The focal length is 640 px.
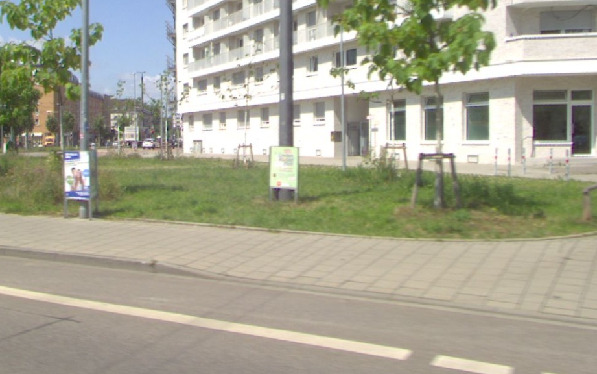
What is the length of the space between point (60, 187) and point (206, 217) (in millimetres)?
3750

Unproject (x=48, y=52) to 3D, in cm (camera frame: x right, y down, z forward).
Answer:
(-611, -314, 1477)

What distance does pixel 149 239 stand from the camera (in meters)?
9.65

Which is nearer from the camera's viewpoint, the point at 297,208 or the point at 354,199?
the point at 297,208

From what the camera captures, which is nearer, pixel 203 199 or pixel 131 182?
pixel 203 199

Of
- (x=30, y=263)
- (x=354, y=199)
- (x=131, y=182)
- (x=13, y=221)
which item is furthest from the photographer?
(x=131, y=182)

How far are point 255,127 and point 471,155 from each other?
21660mm

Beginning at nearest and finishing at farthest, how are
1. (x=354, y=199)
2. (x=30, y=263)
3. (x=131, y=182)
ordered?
(x=30, y=263), (x=354, y=199), (x=131, y=182)

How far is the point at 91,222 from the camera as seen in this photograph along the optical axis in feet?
37.0

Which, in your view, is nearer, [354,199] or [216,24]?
[354,199]

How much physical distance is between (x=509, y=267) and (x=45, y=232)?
701 centimetres

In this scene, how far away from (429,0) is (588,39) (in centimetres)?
2010

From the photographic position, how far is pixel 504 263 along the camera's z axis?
8.35 metres

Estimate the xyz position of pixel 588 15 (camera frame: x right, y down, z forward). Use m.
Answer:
(12.57, -7.25, 29.72)

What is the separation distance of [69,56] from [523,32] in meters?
21.5

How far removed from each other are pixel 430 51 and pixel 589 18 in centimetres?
2086

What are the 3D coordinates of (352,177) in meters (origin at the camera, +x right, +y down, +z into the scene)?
(1.70, -0.31, 21.14)

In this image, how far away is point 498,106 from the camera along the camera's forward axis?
100.0 ft

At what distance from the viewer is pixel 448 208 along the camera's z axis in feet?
40.7

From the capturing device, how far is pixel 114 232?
10227 millimetres

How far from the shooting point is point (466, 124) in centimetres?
3237

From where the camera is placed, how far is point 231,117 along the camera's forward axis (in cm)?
5343

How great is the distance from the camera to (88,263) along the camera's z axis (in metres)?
8.38
